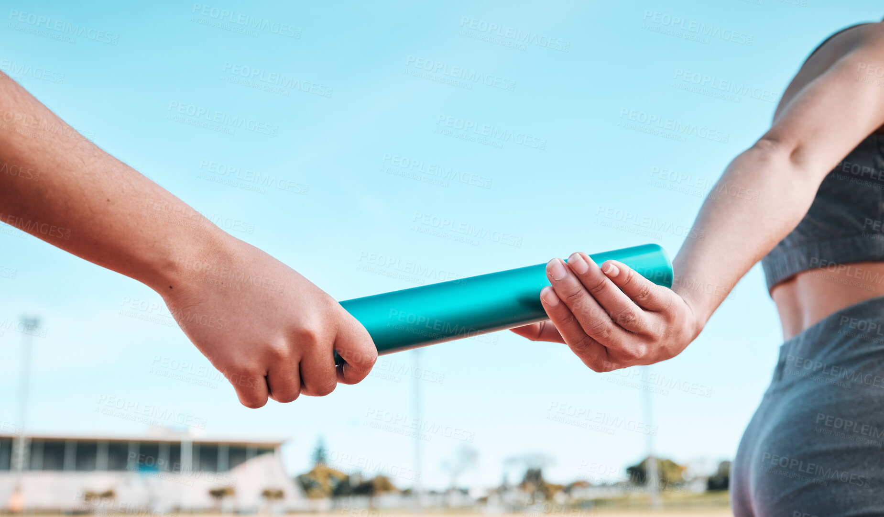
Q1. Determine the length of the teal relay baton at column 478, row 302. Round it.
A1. 27 centimetres

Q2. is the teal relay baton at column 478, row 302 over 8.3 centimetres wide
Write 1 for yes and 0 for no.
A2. 0

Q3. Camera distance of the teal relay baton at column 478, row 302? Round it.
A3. 64 centimetres

